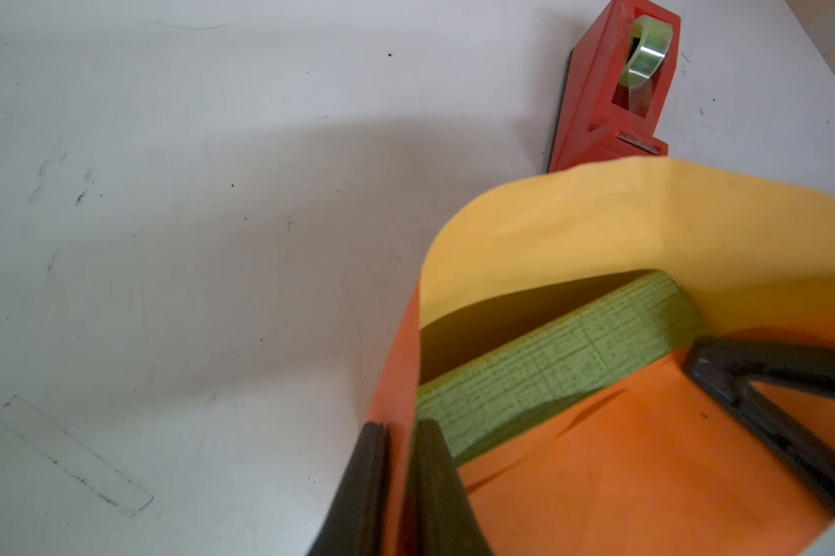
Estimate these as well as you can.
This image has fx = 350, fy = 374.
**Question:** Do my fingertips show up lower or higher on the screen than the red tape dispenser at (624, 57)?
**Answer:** In the camera image, the fingertips appear lower than the red tape dispenser at (624, 57).

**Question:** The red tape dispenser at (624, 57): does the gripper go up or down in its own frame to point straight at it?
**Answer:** It's up in the gripper's frame.

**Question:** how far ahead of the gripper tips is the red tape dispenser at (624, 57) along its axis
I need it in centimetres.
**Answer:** The red tape dispenser at (624, 57): 23.2cm.

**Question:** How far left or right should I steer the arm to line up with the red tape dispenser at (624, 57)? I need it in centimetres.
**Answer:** Looks like 17.2cm to the right.

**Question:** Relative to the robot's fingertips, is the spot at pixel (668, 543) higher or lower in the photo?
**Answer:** In the photo, the spot at pixel (668, 543) appears lower than the robot's fingertips.

